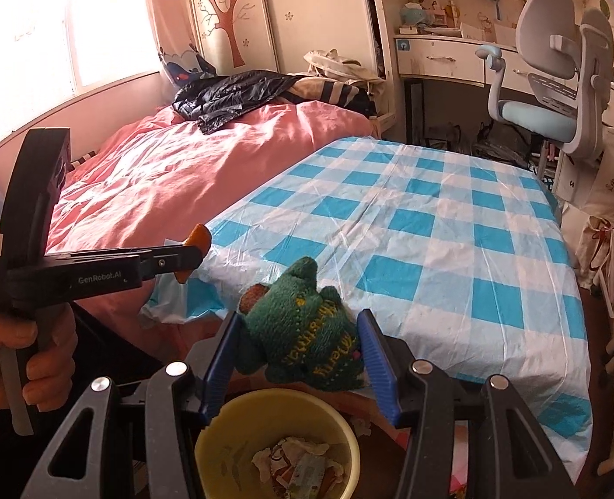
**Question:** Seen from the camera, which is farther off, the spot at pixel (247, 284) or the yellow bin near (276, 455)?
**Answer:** yellow bin near (276, 455)

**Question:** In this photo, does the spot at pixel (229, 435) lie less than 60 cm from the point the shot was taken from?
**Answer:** Yes.

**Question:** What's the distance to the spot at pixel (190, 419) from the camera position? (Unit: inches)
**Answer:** 2.2

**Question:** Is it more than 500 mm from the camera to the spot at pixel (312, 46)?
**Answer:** Yes.

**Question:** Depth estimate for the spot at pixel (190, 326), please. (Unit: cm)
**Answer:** 35.3

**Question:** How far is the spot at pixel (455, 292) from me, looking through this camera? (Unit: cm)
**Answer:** 21.8

